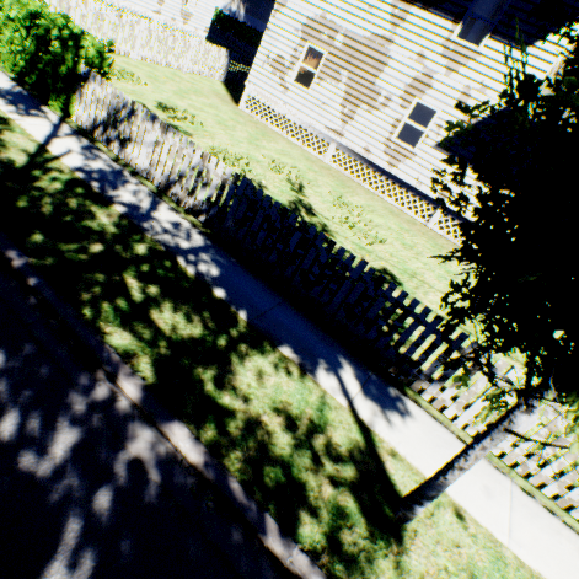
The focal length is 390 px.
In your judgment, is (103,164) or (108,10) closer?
(103,164)

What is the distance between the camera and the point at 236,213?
7.18m

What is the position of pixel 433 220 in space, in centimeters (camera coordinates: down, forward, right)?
(-260, 1525, 534)

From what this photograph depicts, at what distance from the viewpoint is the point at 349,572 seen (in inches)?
141

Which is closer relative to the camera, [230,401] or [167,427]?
[167,427]

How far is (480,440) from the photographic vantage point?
367cm

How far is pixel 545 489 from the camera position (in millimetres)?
5775

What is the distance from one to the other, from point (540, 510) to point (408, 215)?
11.8 metres

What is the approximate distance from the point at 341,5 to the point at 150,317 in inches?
600

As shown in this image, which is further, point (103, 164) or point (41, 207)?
point (103, 164)

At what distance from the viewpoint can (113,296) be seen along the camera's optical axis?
4.82 meters

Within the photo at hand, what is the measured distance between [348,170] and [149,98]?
26.6 ft

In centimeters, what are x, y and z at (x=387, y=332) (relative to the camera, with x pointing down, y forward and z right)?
(66, 628, 150)

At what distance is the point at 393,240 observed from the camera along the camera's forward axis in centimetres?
1232

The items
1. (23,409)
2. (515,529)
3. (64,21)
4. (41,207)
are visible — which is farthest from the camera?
(64,21)

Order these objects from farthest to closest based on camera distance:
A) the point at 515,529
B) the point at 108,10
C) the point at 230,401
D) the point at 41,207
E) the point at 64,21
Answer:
1. the point at 108,10
2. the point at 64,21
3. the point at 41,207
4. the point at 515,529
5. the point at 230,401

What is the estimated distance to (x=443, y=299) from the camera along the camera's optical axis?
123 inches

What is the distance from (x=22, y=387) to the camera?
352 cm

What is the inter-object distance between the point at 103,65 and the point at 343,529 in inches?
381

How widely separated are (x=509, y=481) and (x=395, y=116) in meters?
13.0

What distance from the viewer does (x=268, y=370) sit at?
5096 mm

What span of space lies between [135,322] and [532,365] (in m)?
3.98

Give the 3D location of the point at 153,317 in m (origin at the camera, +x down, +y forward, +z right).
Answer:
(0.36, 4.86, -1.74)
